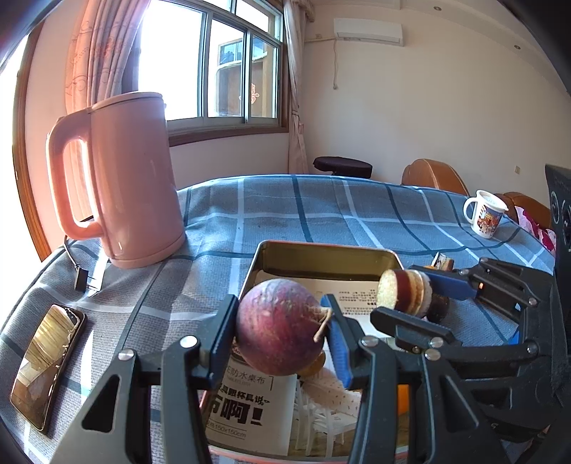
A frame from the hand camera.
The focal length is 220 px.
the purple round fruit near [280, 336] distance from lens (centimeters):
8.7
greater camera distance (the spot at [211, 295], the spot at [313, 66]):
spot at [313, 66]
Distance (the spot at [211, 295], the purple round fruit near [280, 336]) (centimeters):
15.4
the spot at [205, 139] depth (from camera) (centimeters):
120.7
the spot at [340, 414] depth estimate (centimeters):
11.6
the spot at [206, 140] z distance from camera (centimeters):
122.0
